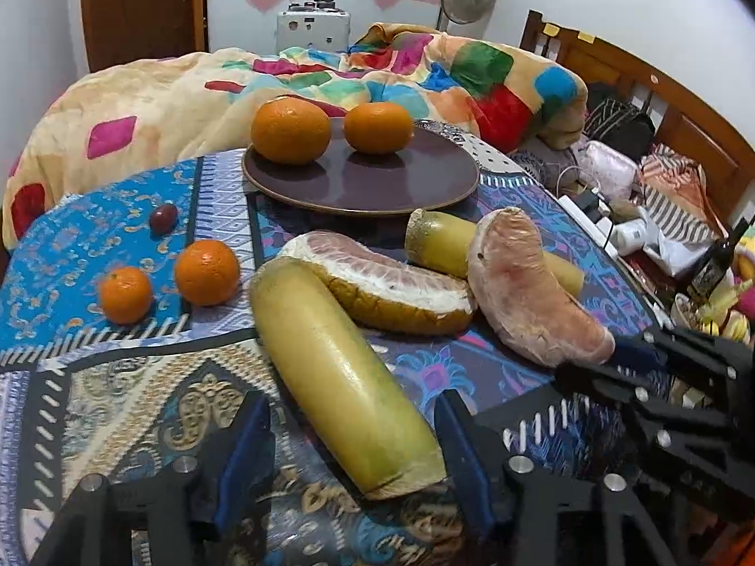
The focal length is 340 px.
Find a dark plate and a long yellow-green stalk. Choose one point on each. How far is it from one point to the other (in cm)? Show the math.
Dark plate: pixel (362, 182), depth ~ 25.6 cm
Long yellow-green stalk: pixel (340, 381), depth ~ 11.8 cm
Gap across the image ~ 12.8 cm
Depth gap = 25.6 - 11.8 = 13.8 cm
Straight-line distance = sqrt(gap across the image**2 + depth gap**2) = sqrt(12.8**2 + 13.8**2) = 18.8 cm
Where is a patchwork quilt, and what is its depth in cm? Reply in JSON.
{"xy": [461, 71], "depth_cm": 61.5}
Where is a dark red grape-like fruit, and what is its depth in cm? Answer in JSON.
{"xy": [163, 217], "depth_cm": 20.9}
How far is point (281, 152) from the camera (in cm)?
23.9
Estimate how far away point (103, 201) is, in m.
0.239
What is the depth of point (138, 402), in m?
0.134
